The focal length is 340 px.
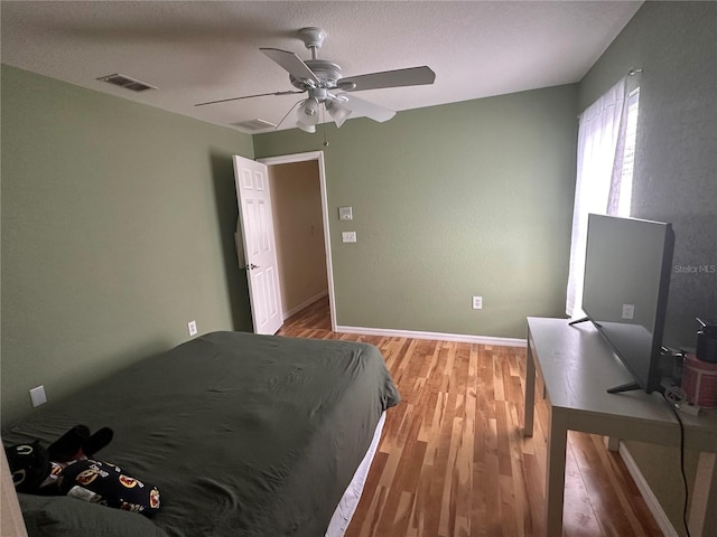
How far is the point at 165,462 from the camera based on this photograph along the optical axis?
1285 mm

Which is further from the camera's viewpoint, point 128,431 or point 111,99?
point 111,99

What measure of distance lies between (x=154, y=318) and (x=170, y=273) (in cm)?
41

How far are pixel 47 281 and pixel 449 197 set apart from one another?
3.24 m

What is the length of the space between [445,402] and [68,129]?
3234mm

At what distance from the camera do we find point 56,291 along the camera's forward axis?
2.20 m

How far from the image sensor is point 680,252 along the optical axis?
1.43 meters

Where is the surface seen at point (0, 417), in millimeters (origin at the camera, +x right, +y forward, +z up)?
(-2023, 1938, -845)

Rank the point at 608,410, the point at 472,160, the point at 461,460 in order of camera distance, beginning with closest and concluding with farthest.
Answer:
the point at 608,410
the point at 461,460
the point at 472,160

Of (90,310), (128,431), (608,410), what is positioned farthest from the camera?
(90,310)

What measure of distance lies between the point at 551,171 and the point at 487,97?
0.90 m

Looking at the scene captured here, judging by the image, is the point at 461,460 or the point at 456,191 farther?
the point at 456,191

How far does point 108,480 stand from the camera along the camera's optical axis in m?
1.02

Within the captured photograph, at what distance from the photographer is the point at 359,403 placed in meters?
1.76

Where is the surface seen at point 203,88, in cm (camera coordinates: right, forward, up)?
(-115, 255, 134)

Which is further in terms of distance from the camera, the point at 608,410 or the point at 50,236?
the point at 50,236

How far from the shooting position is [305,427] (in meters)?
1.45

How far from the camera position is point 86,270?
2371 millimetres

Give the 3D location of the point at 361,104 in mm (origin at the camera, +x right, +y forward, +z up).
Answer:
(18, 2176, 1041)

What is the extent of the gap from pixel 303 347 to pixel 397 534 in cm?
111

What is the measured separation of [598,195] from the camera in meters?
2.29

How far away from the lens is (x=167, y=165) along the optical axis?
3023 mm

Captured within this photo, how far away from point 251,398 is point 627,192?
2.33 m
